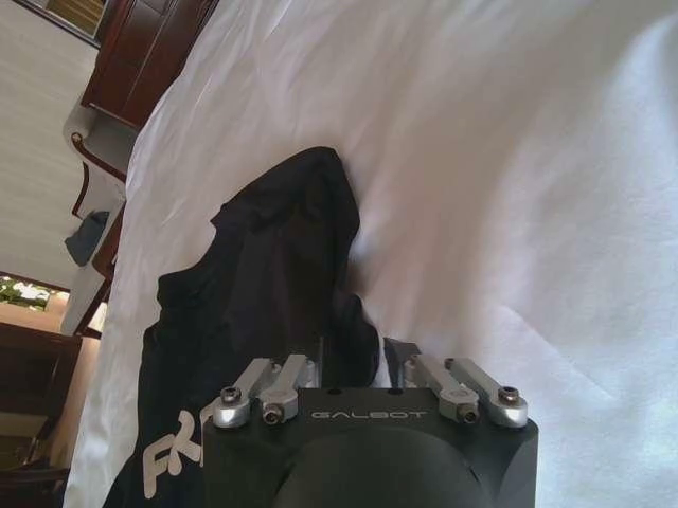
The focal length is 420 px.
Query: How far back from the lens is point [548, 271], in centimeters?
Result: 17.1
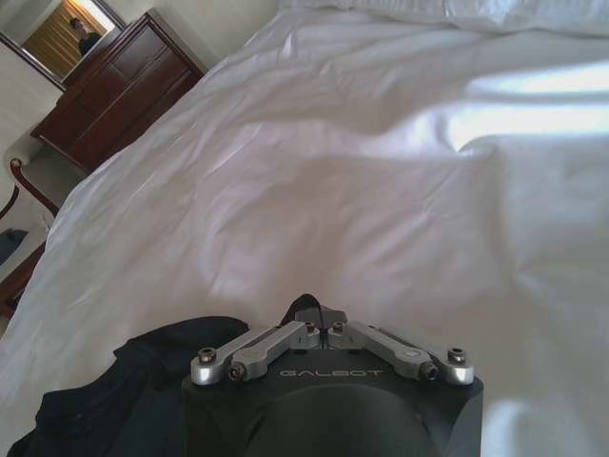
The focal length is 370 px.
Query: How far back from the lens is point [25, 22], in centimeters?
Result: 256.3
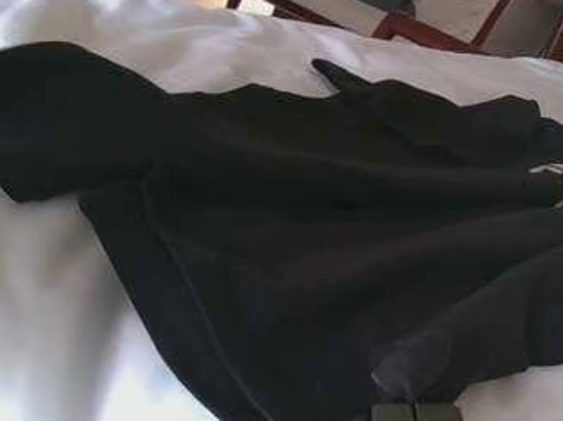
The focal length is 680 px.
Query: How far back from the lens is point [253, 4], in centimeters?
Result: 453.4
